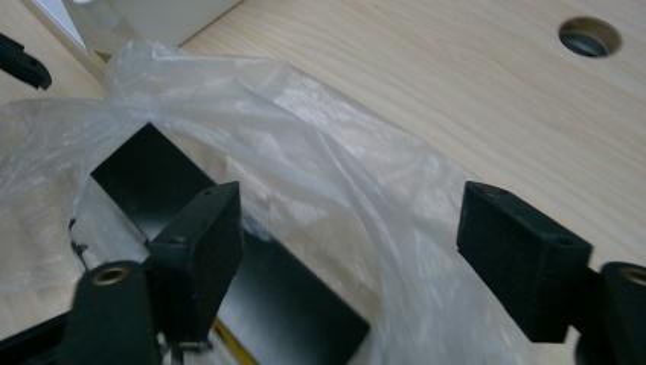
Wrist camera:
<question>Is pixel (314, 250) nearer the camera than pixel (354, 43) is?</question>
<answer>Yep</answer>
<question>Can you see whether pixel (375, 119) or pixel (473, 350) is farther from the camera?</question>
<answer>Pixel (375, 119)</answer>
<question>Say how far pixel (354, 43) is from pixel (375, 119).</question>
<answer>About 87 millimetres</answer>
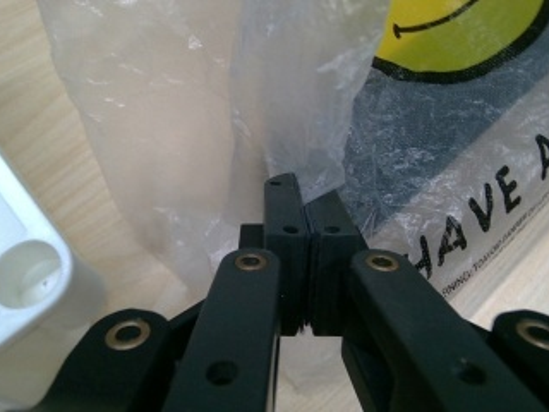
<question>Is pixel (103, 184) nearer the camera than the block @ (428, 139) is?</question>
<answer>Nope</answer>
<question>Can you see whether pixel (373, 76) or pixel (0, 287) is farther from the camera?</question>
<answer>Pixel (373, 76)</answer>
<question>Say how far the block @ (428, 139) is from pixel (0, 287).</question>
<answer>About 126 millimetres</answer>
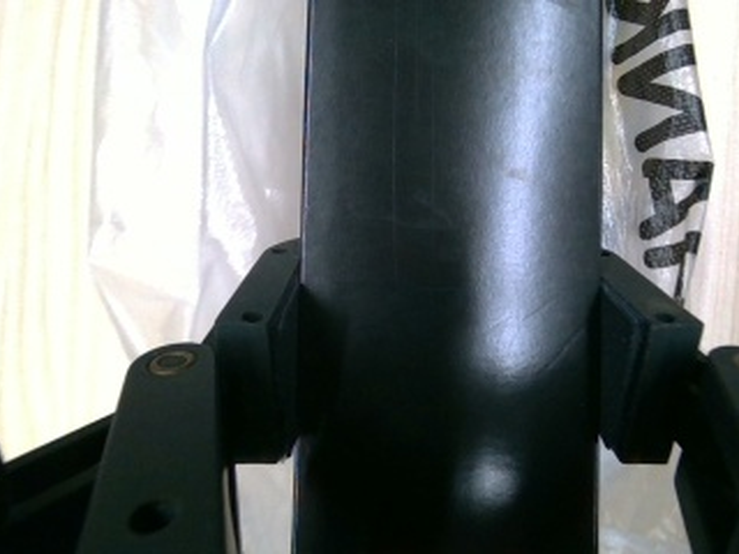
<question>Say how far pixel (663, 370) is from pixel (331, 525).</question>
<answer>About 61 millimetres</answer>
